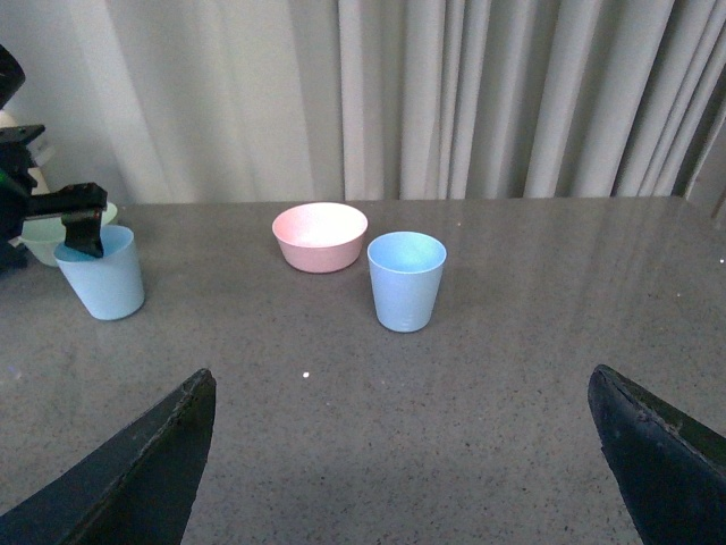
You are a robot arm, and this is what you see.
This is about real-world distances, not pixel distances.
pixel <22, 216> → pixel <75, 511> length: 17.2 inches
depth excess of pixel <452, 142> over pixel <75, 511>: 24.4 inches
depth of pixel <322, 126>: 26.7 inches
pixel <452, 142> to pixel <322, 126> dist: 7.7 inches
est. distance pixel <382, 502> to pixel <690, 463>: 11.0 inches
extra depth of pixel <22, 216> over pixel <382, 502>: 3.2 inches
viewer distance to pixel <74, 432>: 14.5 inches
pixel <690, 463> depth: 2.8 inches
